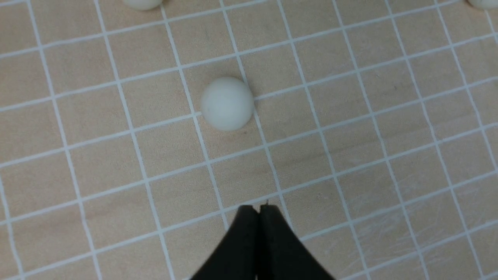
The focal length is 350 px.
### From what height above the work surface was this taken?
10.8 inches

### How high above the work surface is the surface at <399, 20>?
0.0 inches

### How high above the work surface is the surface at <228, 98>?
1.3 inches

